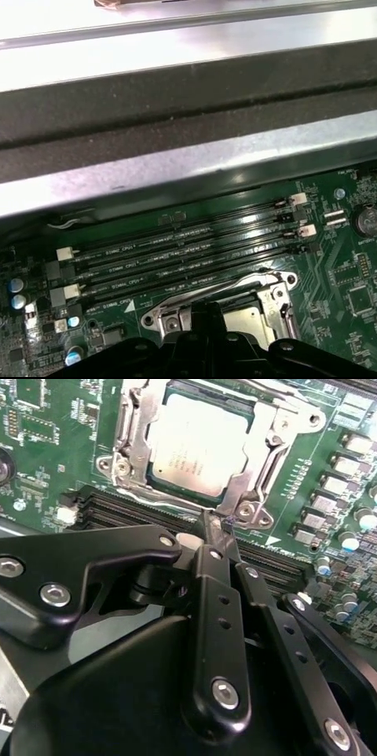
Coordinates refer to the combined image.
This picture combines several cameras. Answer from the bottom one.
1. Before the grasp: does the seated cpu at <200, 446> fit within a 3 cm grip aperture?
No.
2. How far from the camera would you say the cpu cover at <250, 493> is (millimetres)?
About 170 mm.
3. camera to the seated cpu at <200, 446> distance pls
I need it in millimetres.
About 159 mm.
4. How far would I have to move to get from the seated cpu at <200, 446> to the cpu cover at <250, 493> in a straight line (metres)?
About 0.035 m.
